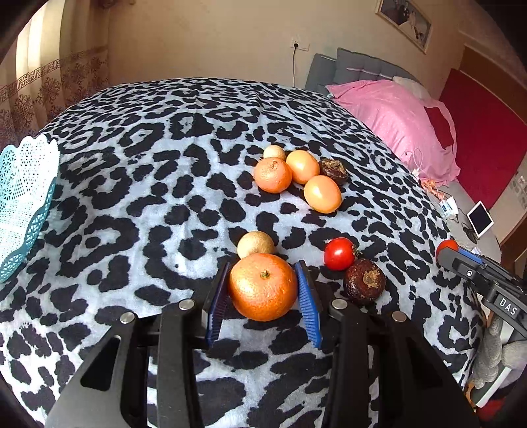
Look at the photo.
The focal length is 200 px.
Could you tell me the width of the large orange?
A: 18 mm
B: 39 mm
B

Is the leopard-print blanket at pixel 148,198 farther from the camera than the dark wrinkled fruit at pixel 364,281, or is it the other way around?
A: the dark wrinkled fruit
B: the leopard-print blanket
B

